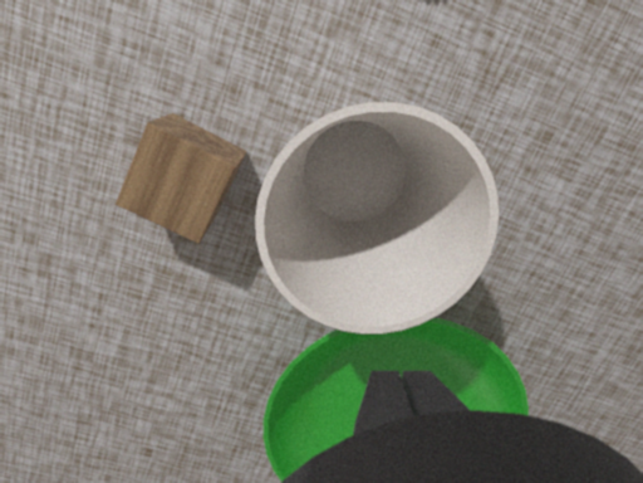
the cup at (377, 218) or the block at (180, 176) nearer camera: the block
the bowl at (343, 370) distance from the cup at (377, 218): 10.4 cm
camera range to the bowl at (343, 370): 30.0 cm
